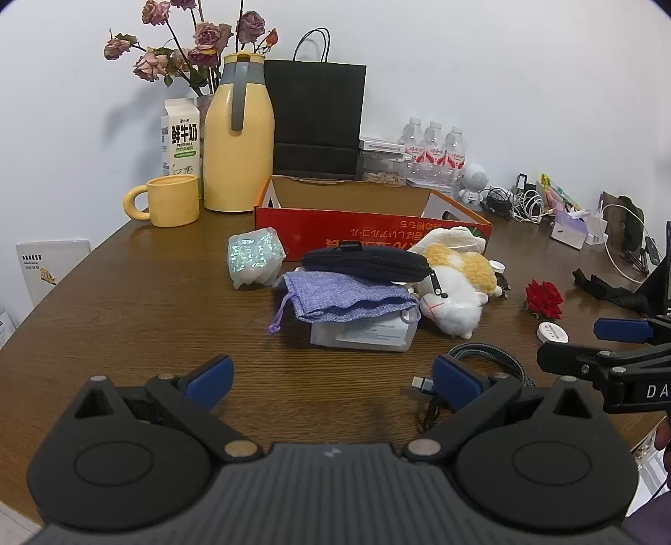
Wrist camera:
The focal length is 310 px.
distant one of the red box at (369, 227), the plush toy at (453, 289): The red box
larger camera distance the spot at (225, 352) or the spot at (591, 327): The spot at (591, 327)
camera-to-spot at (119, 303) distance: 276 mm
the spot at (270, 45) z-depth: 448 mm
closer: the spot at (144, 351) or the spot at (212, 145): The spot at (144, 351)
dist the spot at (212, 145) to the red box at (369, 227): 341 mm
